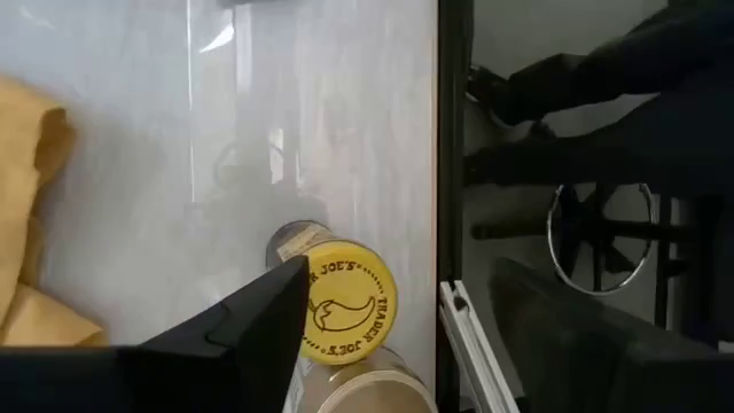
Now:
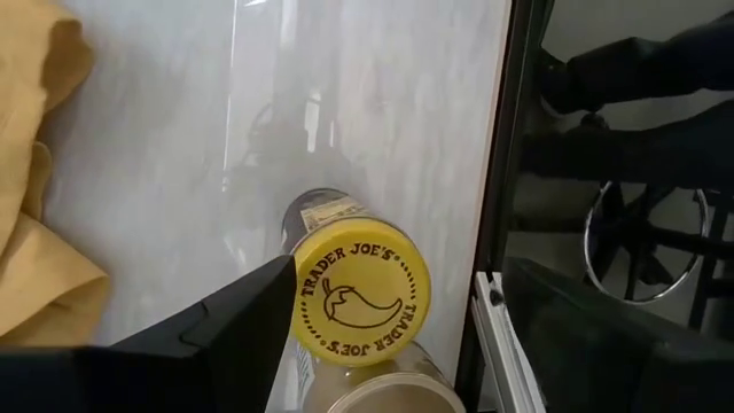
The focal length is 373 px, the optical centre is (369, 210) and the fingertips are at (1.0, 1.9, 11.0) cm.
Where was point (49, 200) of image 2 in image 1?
[43, 268]
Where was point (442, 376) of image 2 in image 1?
[412, 372]
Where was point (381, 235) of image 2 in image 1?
[352, 253]
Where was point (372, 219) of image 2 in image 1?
[343, 241]
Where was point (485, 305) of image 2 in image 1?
[451, 311]
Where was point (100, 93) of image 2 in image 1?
[84, 166]
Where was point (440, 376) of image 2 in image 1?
[411, 372]
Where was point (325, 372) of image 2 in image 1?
[315, 376]
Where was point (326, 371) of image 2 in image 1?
[316, 375]
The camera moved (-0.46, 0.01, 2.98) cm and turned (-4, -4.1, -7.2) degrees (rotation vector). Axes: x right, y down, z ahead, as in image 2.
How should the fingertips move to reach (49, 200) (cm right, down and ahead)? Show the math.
In image 1: (43, 268)
Lens distortion: small
Without the rotation = (43, 268) rotated by (4, 4.1, 7.2) degrees = (86, 202)
Parallax in x = 86 - 49 = 37 px
Pixels from centre = 86 - 369 = -283 px
Depth = (focal length × move right - pixels from centre × move ahead) / parallax = (373 × (-0.46) - (-283) × 2.98) / 37 = (-171.58 - (-843.34)) / 37 = 671.76 / 37 = 18.2 cm
Right of the camera ≈ -15.8 cm
Down from the camera ≈ -0.5 cm
Offset = (right, down, depth) - fingertips = (-15.8, -0.5, 18.2) - (1.0, 1.9, 11.0) = (-16.8, -2.4, 7.2) cm
Would the fingertips close on that exact spot? no
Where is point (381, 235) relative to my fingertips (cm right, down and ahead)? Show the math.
In image 1: (352, 253)
Lens distortion: small
Without the rotation = (352, 253) rotated by (4, 4.1, 7.2) degrees = (375, 226)
Parallax in y = 226 - 235 = -9 px, too small to triangulate
Estimated depth ≈ 11.4 cm
Right of the camera = (x - centre x) × depth / focal length = (381 - 369) × 11.4 / 373 = 0.4 cm
Down from the camera = (y - centre y) × depth / focal length = (235 - 210) × 11.4 / 373 = 0.8 cm
Offset = (right, down, depth) - fingertips = (0.4, 0.8, 11.4) - (1.0, 1.9, 11.0) = (-0.6, -1.1, 0.4) cm
Would the fingertips close on that exact spot? maybe
